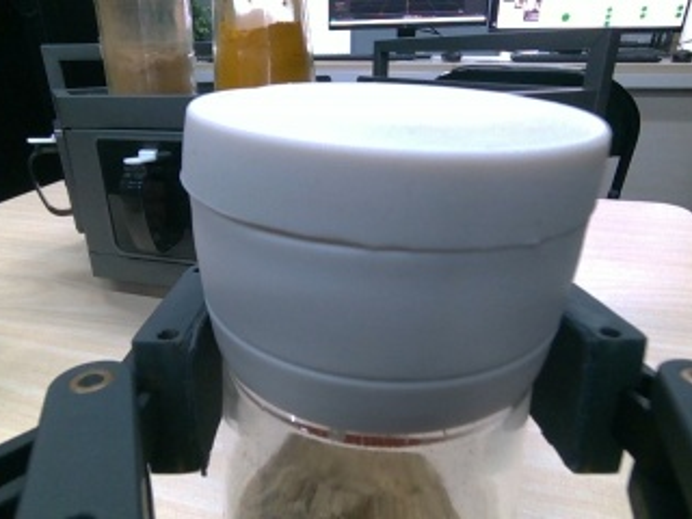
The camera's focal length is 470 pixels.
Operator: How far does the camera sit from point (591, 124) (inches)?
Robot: 2.7 in.
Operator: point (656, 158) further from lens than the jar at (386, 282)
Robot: Yep.
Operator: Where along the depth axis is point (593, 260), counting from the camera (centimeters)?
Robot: 44.7 cm.
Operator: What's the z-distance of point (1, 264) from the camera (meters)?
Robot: 0.418 m.
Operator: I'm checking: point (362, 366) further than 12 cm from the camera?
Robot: Nope.
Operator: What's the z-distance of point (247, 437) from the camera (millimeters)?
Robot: 79 mm.
